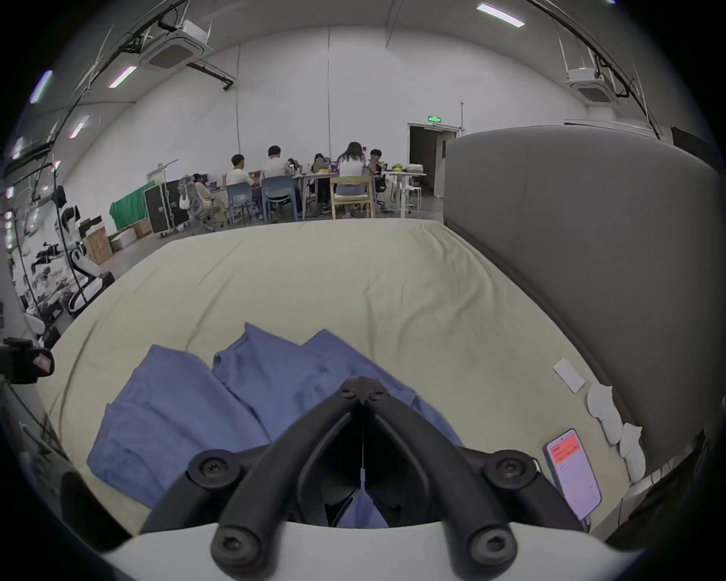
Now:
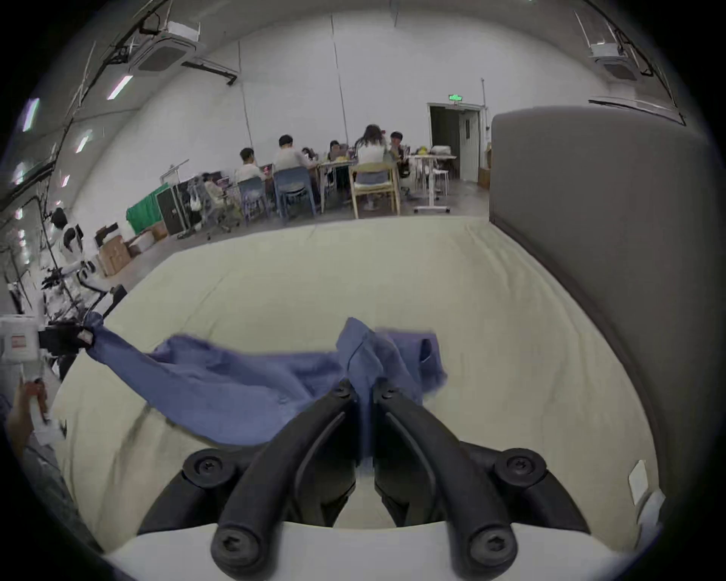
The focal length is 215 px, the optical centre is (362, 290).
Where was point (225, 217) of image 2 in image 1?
[210, 218]
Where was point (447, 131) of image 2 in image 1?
[425, 151]
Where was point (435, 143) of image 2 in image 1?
[411, 161]
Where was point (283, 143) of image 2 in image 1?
[271, 153]
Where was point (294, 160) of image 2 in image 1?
[281, 169]
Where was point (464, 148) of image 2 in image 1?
[439, 167]
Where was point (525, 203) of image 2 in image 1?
[465, 205]
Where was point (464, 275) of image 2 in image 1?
[411, 250]
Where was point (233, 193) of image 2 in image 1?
[219, 196]
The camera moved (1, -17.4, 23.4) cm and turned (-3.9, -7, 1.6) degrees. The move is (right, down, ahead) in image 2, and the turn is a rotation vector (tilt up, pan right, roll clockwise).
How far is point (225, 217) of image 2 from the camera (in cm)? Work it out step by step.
Same point in image 1: (210, 218)
Lens distortion: too large to triangulate
Estimated depth ≈ 333.2 cm
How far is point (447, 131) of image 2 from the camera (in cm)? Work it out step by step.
Same point in image 1: (425, 151)
Lens distortion: too large to triangulate
Estimated depth ≈ 470.0 cm
